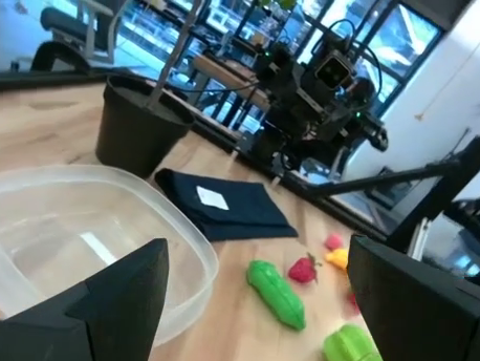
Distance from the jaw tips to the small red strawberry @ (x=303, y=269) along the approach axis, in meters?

0.290

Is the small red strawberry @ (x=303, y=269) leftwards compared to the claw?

nope

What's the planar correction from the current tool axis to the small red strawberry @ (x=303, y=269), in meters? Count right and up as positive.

(0.093, -0.192)

